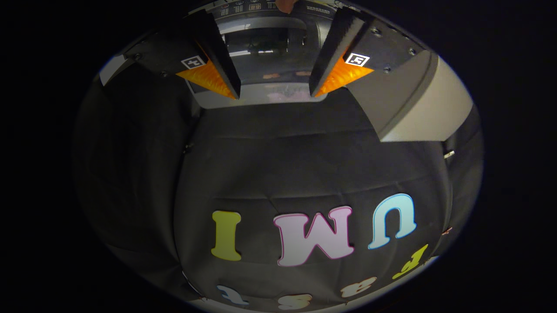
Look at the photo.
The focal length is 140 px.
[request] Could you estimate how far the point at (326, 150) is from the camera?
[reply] Looking through the camera, the point at (326, 150) is about 671mm away.
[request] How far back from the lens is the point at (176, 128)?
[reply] The camera sees the point at (176, 128) at a depth of 715mm.
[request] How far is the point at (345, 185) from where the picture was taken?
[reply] The point at (345, 185) lies at roughly 575mm from the camera.
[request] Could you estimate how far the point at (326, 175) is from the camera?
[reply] From the look of it, the point at (326, 175) is 611mm from the camera.
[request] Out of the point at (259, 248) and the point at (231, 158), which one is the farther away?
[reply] Out of the point at (259, 248) and the point at (231, 158), the one further from the camera is the point at (231, 158).
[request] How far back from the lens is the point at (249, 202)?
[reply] The camera's distance to the point at (249, 202) comes out to 585mm.
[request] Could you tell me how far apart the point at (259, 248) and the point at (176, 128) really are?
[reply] The direct distance between the point at (259, 248) and the point at (176, 128) works out to 868mm.
